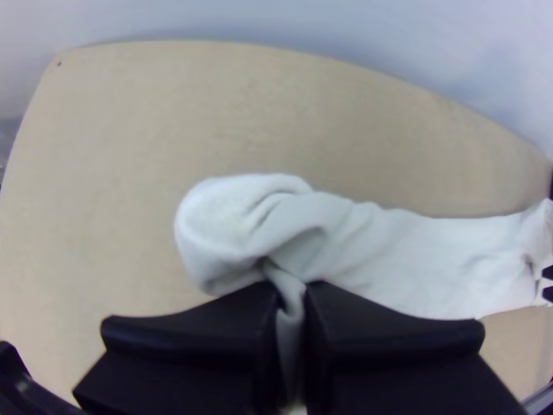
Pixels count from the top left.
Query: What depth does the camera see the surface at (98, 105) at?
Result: about 0.230 m
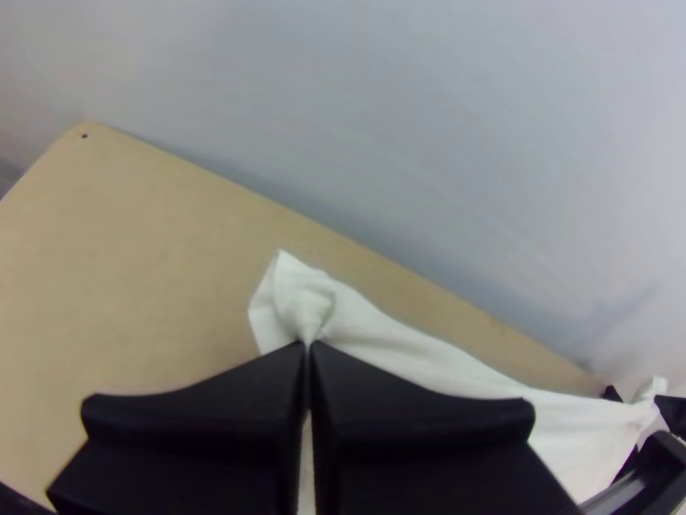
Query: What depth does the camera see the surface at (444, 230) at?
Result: about 0.366 m
